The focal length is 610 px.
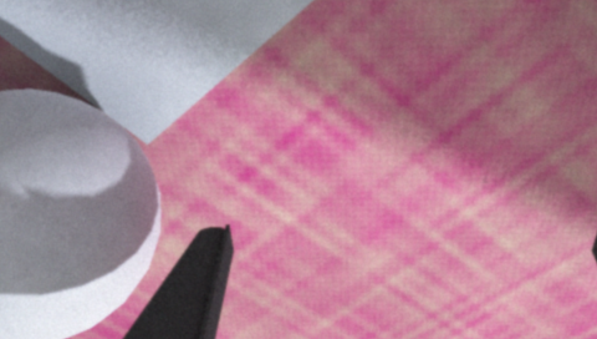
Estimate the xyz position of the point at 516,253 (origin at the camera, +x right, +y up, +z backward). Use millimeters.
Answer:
(50, -19, -137)

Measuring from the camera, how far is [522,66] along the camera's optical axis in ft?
0.35

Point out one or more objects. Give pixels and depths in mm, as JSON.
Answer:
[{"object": "ball", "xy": [16, 218], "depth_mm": 86}]

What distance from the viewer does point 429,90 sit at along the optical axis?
111mm

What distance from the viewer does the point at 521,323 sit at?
153mm

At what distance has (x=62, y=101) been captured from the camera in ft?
0.33

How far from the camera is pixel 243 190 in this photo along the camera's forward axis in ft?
0.43

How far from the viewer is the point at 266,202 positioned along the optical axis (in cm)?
13.2

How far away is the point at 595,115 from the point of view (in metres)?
0.11

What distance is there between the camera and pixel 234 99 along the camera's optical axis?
0.379ft
